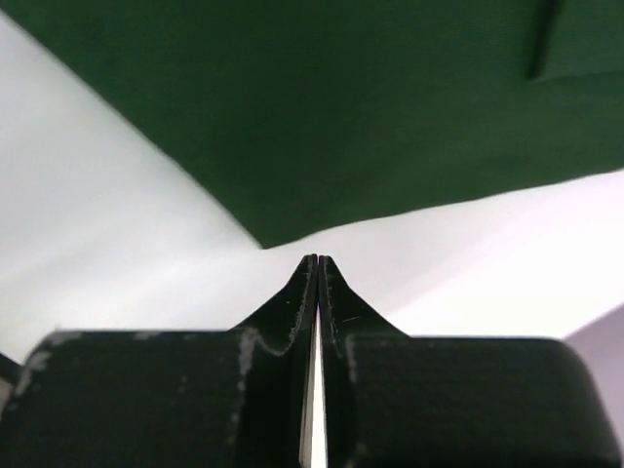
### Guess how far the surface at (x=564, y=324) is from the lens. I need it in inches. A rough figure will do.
13 in.

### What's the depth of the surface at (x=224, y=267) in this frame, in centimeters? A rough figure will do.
19 cm.

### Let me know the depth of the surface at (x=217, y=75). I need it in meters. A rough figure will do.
0.15 m.

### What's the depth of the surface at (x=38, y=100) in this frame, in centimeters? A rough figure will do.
13 cm.

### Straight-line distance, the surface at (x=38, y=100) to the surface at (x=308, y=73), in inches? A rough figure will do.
4 in.

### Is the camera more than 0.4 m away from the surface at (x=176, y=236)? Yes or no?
No.

